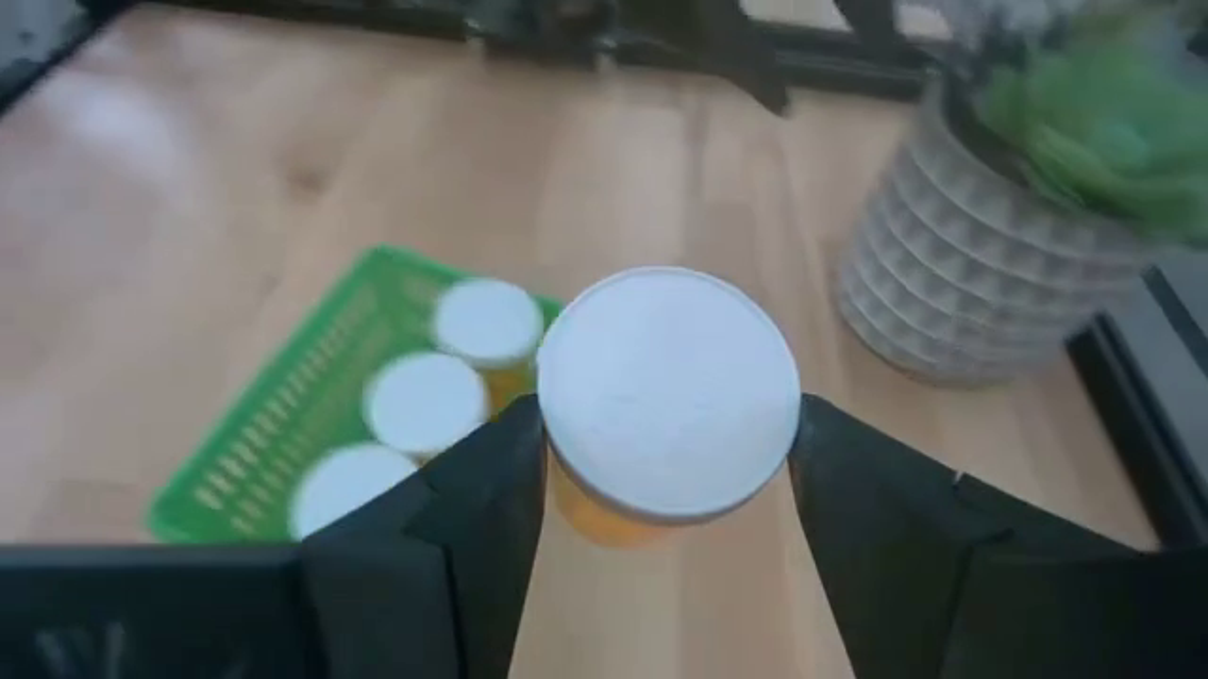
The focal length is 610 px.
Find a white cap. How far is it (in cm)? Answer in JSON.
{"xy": [669, 383], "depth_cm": 10.5}
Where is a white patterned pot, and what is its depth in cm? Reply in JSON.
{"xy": [978, 272], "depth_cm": 28.8}
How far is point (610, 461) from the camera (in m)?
0.099
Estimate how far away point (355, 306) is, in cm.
29.3
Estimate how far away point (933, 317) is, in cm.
31.7
